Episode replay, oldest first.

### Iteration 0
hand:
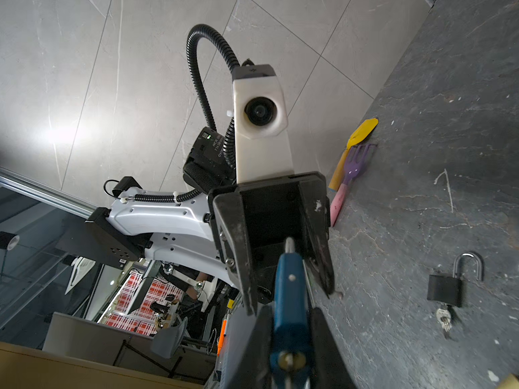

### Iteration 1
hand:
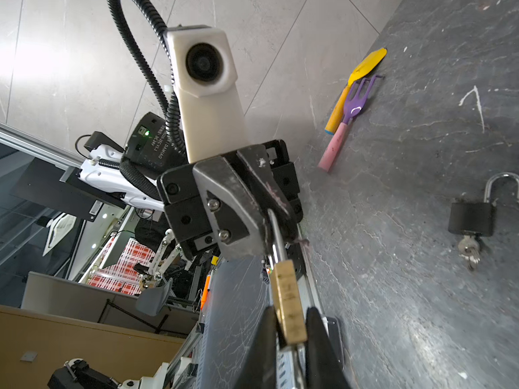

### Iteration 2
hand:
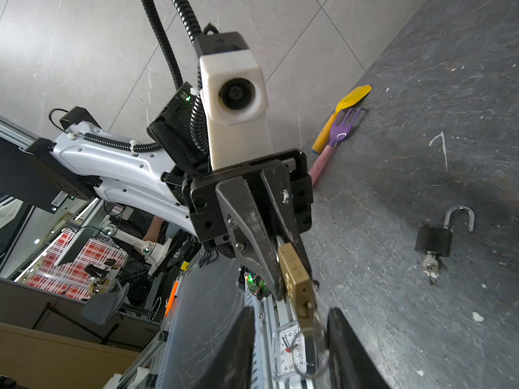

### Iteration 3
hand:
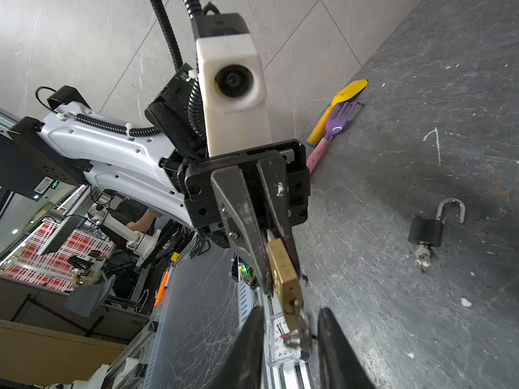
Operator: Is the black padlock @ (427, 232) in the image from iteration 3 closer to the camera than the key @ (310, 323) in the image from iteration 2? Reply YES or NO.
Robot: NO
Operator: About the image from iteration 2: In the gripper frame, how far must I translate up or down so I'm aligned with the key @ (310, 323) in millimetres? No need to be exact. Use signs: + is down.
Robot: +9
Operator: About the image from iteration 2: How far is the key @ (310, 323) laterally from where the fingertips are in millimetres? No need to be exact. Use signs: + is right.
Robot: +10
